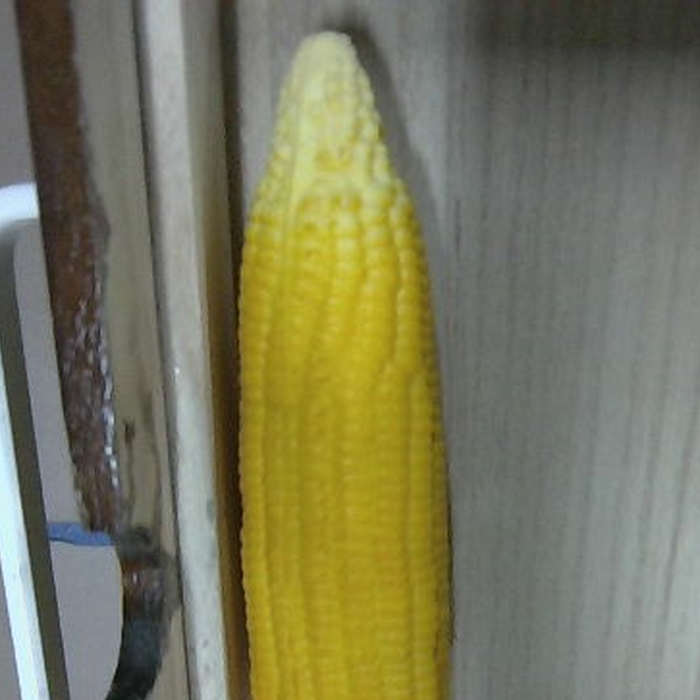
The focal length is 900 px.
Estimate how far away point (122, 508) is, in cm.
12.6
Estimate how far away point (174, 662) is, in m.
0.145
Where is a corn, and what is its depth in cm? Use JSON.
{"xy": [340, 405], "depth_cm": 14.9}
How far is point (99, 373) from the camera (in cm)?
11.8
